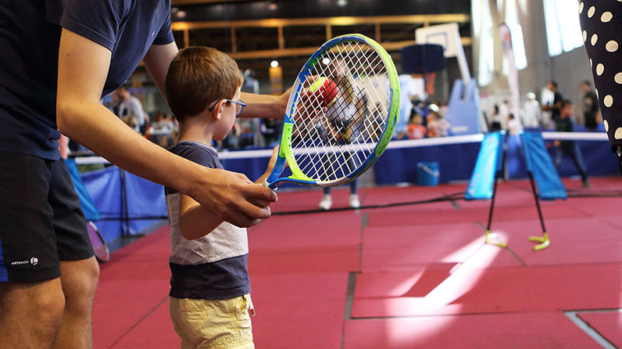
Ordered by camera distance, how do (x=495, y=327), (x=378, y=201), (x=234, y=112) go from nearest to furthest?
(x=234, y=112), (x=495, y=327), (x=378, y=201)

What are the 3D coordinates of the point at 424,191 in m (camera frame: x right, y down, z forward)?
(1.83, 0.27, 9.50)

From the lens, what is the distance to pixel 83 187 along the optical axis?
4.75 meters

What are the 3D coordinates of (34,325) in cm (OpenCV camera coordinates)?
(-62, 34, 134)

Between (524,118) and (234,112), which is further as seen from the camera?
(524,118)

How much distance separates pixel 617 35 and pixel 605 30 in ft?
0.09

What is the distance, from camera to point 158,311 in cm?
349

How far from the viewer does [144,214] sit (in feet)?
22.0

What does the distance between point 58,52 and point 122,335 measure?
2.06 m

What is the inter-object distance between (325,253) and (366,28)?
17756 mm

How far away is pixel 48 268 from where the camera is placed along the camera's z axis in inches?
53.4

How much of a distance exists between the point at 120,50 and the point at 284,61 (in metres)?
24.8

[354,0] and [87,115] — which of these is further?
[354,0]

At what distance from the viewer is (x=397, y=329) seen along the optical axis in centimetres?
290

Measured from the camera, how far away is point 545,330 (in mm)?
2748

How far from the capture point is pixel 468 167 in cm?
1019

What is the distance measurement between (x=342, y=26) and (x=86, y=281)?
21.5 m

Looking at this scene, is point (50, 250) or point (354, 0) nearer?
point (50, 250)

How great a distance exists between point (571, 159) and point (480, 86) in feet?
41.1

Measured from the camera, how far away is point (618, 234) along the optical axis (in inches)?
193

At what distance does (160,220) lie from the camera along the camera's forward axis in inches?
293

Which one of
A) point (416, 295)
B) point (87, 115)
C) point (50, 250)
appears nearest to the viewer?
point (87, 115)

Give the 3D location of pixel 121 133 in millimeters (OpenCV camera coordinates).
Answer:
(-355, -77, 1105)
